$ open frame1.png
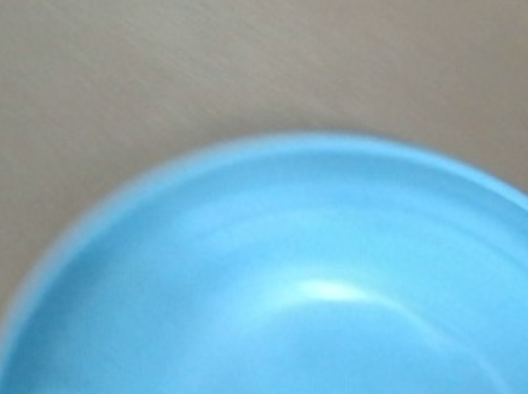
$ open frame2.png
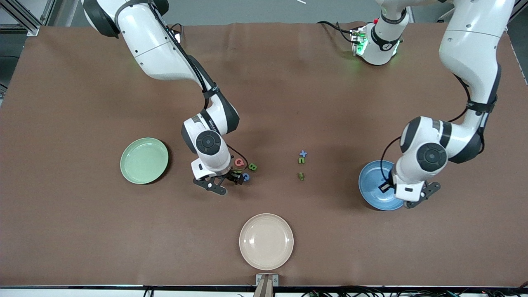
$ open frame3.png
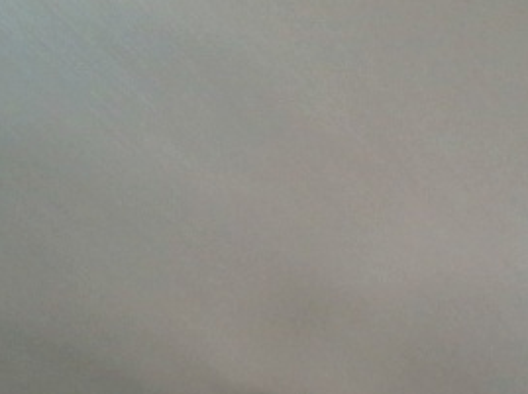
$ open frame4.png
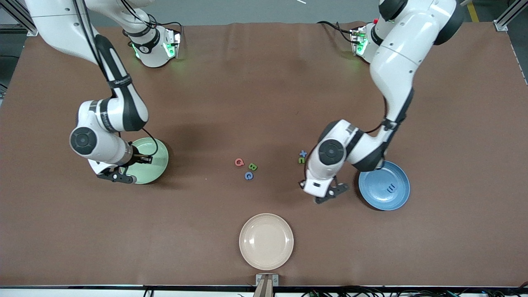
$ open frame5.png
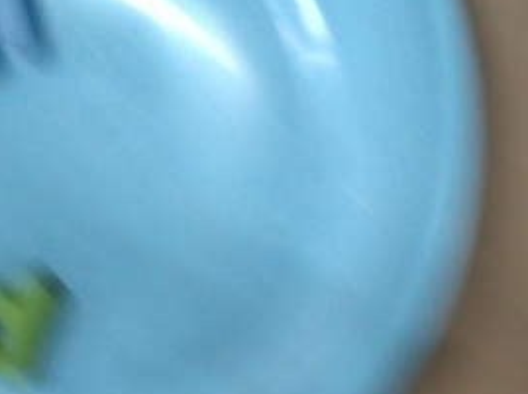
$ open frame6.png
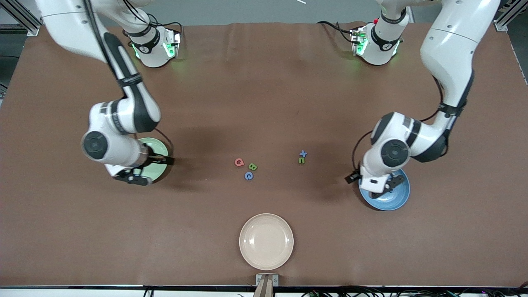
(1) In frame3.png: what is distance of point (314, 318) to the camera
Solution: 17.8 centimeters.
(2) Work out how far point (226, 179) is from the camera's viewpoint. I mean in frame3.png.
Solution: 18.1 centimeters.
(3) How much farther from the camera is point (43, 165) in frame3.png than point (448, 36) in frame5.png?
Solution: 2.5 centimeters.
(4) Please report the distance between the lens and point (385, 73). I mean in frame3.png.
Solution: 17.6 centimeters.
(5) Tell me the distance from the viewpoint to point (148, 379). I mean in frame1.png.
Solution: 21.9 centimeters.
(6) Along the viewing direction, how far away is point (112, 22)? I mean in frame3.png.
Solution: 18.4 centimeters.
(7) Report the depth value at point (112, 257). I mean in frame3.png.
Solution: 18.4 centimeters.
